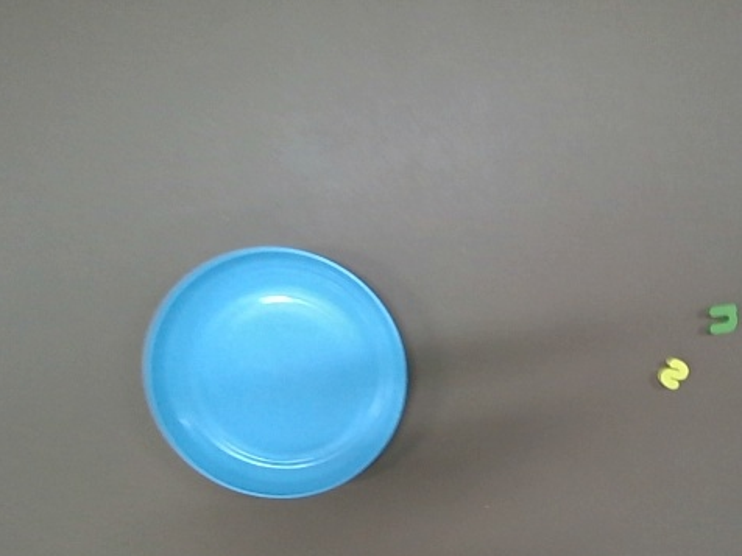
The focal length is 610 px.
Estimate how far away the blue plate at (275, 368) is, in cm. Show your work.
Actual size ≈ 19.8 cm
Edges: (144, 373), (406, 373)
Apparent size = 406 - 144 = 262 px
Distance = focal length × actual size / apparent size = 610 × 19.8 / 262 = 46.1 cm
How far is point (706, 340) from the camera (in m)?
0.508
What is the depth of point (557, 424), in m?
0.512
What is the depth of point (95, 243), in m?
0.460
